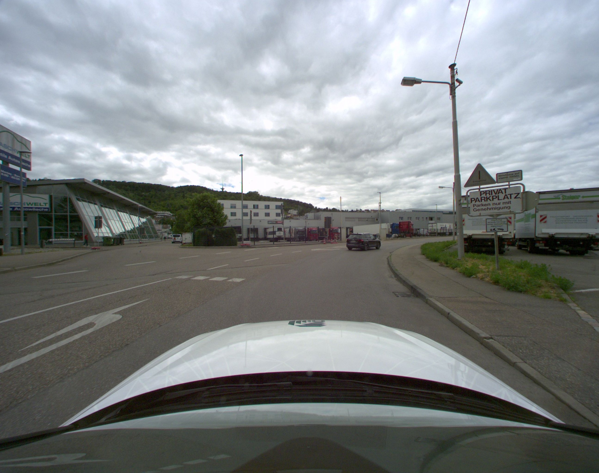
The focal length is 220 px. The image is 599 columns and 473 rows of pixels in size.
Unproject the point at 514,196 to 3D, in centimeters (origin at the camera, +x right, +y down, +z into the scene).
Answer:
(1166, -211, 1240)

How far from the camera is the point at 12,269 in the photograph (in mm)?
8981

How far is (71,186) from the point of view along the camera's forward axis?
31400 mm

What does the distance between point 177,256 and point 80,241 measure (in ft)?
93.8

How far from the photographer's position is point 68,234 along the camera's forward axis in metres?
31.0

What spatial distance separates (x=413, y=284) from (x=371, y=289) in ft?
4.08

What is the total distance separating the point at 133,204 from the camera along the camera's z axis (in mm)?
52458

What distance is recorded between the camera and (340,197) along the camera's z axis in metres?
35.0

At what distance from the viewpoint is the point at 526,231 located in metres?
14.7

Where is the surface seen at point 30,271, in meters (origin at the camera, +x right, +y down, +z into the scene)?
(-11.13, 1.45, 9.12)

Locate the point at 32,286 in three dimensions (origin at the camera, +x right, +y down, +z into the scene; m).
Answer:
(-7.70, 1.45, 6.35)

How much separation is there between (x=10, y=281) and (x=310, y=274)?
946cm

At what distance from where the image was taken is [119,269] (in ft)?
31.1

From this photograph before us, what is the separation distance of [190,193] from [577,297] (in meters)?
41.5

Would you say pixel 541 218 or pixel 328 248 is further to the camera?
pixel 328 248

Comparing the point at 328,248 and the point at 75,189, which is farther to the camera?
the point at 75,189

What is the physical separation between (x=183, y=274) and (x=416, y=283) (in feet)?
26.5

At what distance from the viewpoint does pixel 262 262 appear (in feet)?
39.0

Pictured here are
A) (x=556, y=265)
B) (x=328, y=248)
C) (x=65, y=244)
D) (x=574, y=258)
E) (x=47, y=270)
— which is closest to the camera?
(x=556, y=265)

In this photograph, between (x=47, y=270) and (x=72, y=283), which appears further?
(x=47, y=270)

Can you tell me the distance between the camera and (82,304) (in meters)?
4.90

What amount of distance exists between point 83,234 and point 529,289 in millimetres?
44778

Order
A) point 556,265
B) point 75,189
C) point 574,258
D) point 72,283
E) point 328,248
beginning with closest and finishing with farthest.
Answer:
point 72,283 → point 556,265 → point 574,258 → point 328,248 → point 75,189
